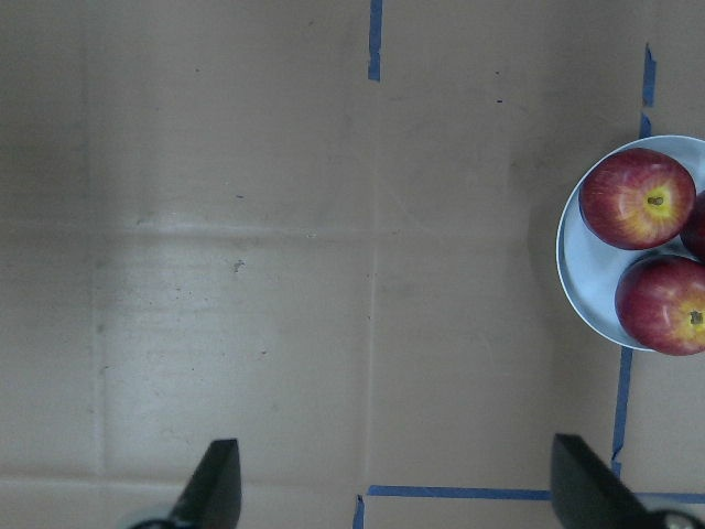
Could you check whether the gripper is right or left of the apple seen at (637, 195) in this image?
Left
Please determine whether the plate seen at (590, 265) is within 0.5 metres of the gripper's fingertips in straight-line distance.
Yes
